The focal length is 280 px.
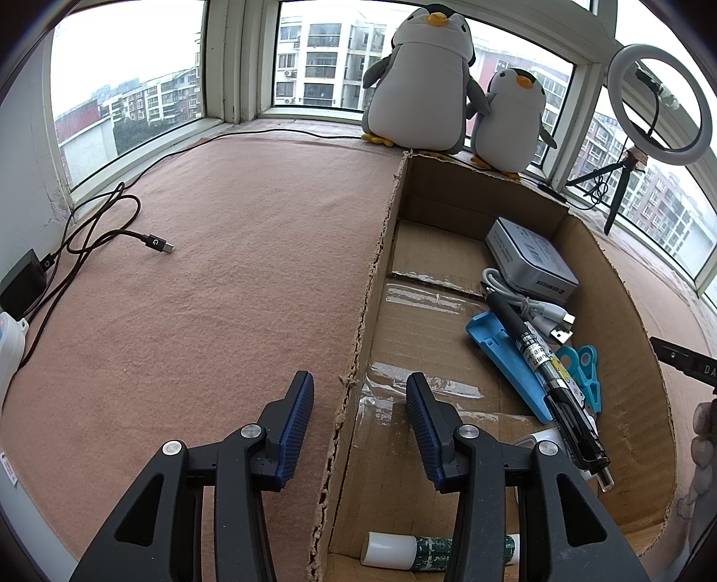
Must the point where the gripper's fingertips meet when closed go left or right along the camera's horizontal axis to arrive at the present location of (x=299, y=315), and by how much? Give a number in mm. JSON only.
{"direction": "left", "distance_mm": 34}

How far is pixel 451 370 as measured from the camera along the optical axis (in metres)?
0.14

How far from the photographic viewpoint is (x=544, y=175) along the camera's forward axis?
1.509ft

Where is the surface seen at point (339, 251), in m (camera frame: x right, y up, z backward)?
(-0.014, 0.039, -0.199)

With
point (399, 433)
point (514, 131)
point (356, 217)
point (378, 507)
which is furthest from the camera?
point (514, 131)

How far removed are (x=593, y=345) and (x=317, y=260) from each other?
0.21 metres

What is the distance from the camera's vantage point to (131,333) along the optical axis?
129 mm

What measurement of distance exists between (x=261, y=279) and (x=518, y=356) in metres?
0.17

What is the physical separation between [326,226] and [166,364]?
6.20 inches

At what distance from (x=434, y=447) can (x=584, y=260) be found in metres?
0.21

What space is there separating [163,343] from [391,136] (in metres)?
0.43

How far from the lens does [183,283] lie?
0.529ft

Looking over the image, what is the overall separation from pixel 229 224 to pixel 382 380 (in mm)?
178

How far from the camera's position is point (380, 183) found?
0.955ft

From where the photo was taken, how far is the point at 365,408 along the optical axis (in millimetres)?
122

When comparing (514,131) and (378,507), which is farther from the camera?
(514,131)

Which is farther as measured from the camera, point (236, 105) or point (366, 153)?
point (236, 105)

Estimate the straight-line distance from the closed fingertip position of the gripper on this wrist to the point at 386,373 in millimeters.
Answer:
15

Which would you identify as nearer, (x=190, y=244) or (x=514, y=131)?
(x=190, y=244)

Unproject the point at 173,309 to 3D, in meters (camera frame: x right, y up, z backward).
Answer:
(-0.118, -0.003, -0.146)

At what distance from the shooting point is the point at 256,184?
0.855 feet

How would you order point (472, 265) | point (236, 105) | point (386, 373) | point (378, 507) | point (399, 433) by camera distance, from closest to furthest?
point (378, 507) < point (399, 433) < point (386, 373) < point (472, 265) < point (236, 105)

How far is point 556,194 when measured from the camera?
1.367ft

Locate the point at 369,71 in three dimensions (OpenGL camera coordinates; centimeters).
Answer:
(1.7, 39.8, -34.5)

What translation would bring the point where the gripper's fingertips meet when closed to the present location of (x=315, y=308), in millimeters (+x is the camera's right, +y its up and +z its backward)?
(-26, 33, -32)

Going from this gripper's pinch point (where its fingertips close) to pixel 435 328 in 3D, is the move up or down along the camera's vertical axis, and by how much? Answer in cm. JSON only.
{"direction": "up", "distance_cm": 2.1}

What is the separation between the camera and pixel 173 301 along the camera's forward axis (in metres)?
0.15
